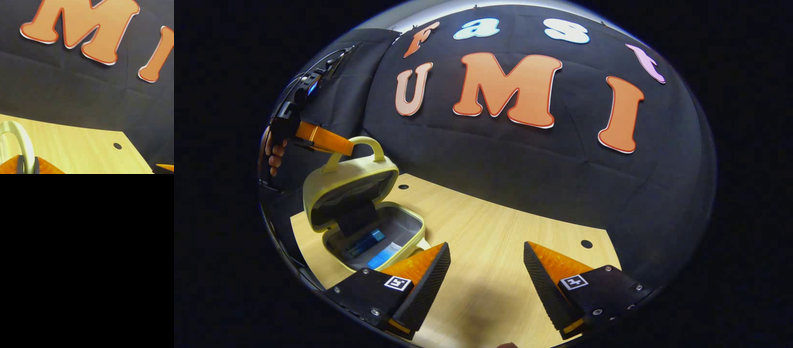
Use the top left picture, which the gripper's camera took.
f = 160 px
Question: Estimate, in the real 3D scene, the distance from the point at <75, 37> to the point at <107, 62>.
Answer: 16.6 centimetres.

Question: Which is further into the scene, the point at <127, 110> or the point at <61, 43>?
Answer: The point at <127, 110>.

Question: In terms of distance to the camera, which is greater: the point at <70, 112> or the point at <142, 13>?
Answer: The point at <70, 112>.

